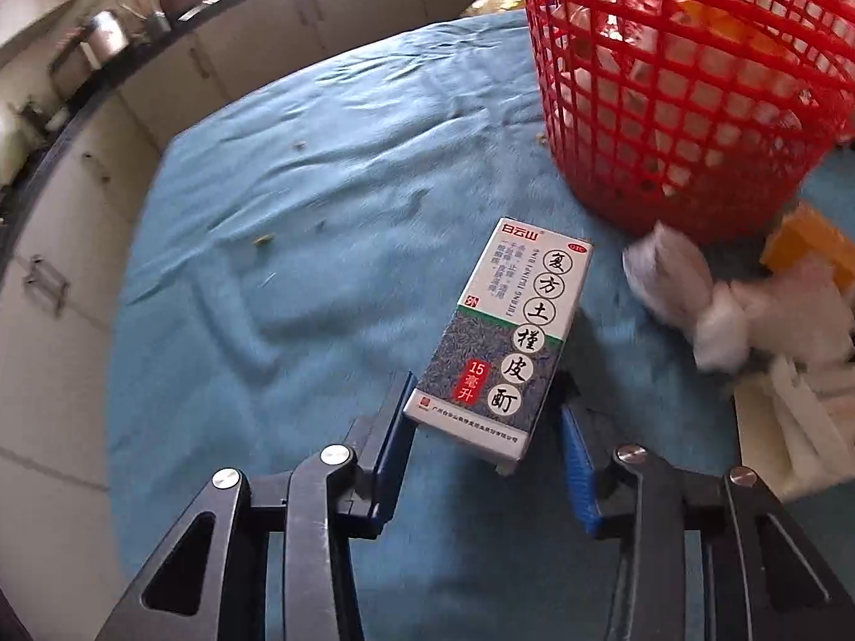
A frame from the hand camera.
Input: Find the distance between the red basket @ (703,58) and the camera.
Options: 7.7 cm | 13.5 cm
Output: 7.7 cm
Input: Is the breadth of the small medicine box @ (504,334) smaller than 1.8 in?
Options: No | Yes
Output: Yes
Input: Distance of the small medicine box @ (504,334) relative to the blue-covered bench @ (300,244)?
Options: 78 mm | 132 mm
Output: 132 mm
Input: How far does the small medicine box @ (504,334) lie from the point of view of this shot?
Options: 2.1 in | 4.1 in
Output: 4.1 in
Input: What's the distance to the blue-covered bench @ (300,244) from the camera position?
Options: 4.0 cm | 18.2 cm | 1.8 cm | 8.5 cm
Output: 18.2 cm
